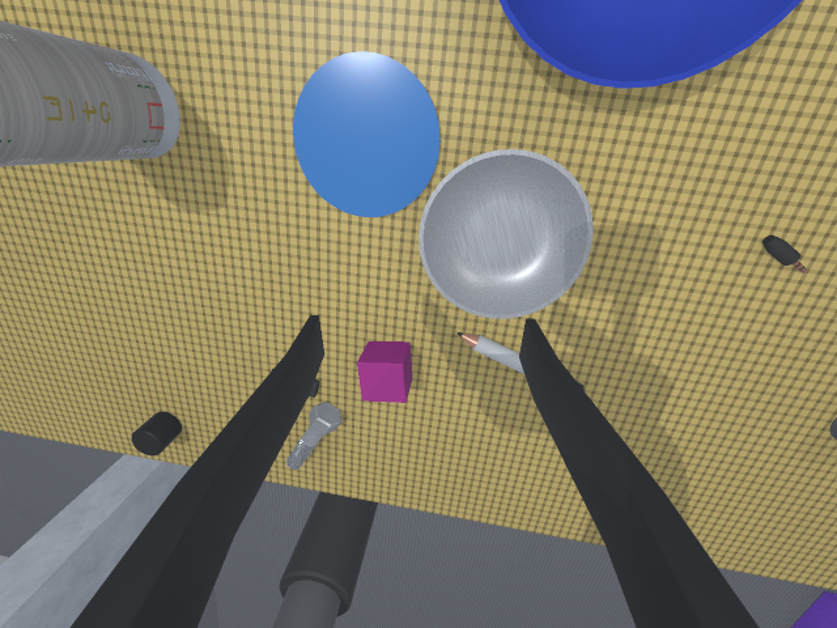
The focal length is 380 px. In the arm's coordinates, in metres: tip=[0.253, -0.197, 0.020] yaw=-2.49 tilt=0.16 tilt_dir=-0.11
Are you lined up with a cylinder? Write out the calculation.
Cylinder: pixel (156, 433)
Going straight down, the gripper lands at: (440, 269)
Error right in the picture ≈ -0.267 m
Error up in the picture ≈ -0.176 m
Picture right, in the arm's axes = (cos(yaw), sin(yaw)) = (cos(-2.49), sin(-2.49)) = (-0.795, -0.606)
Picture up, in the arm's axes = (-sin(yaw), cos(yaw)) = (0.606, -0.795)
Move = error right × picture right + error up × picture up = -0.267 × (-0.795, -0.606) + (-0.176) × (0.606, -0.795) = (0.106, 0.302) m
Goal = tip + move = (0.253, -0.197) + (0.106, 0.302) = (0.359, 0.105) m
Length of the move = √(0.106² + 0.302²) = 0.320 m
Lined up (within 0.02 m)? 0.320 ≥ 0.02, so no
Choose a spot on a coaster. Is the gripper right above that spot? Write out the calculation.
Coaster: pixel (366, 134)
Going straight down, the gripper lands at: (440, 269)
Error right in the picture ≈ -0.052 m
Error up in the picture ≈ 0.086 m
Picture right, in the arm's axes = (cos(yaw), sin(yaw)) = (cos(-2.49), sin(-2.49)) = (-0.795, -0.606)
Picture up, in the arm's axes = (-sin(yaw), cos(yaw)) = (0.606, -0.795)
Move = error right × picture right + error up × picture up = -0.052 × (-0.795, -0.606) + 0.086 × (0.606, -0.795) = (0.093, -0.037) m
Goal = tip + move = (0.253, -0.197) + (0.093, -0.037) = (0.346, -0.234) m
Length of the move = √(0.093² + (-0.037)²) = 0.100 m
Lined up (within 0.02 m)? 0.100 ≥ 0.02, so no
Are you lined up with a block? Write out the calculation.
Block: pixel (385, 372)
Going straight down, the gripper lands at: (440, 269)
Error right in the picture ≈ -0.038 m
Error up in the picture ≈ -0.078 m
Picture right, in the arm's axes = (cos(yaw), sin(yaw)) = (cos(-2.49), sin(-2.49)) = (-0.795, -0.606)
Picture up, in the arm's axes = (-sin(yaw), cos(yaw)) = (0.606, -0.795)
Move = error right × picture right + error up × picture up = -0.038 × (-0.795, -0.606) + (-0.078) × (0.606, -0.795) = (-0.017, 0.085) m
Goal = tip + move = (0.253, -0.197) + (-0.017, 0.085) = (0.236, -0.112) m
Length of the move = √((-0.017)² + 0.085²) = 0.087 m
Lined up (within 0.02 m)? 0.087 ≥ 0.02, so no
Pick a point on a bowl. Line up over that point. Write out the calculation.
Bowl: pixel (505, 233)
Going straight down, the gripper lands at: (440, 269)
Error right in the picture ≈ 0.044 m
Error up in the picture ≈ 0.024 m
Picture right, in the arm's axes = (cos(yaw), sin(yaw)) = (cos(-2.49), sin(-2.49)) = (-0.795, -0.606)
Picture up, in the arm's axes = (-sin(yaw), cos(yaw)) = (0.606, -0.795)
Move = error right × picture right + error up × picture up = 0.044 × (-0.795, -0.606) + 0.024 × (0.606, -0.795) = (-0.020, -0.046) m
Goal = tip + move = (0.253, -0.197) + (-0.020, -0.046) = (0.233, -0.243) m
Length of the move = √((-0.020)² + (-0.046)²) = 0.050 m
Lined up before the move (within 0.02 m)? 0.050 ≥ 0.02, so no
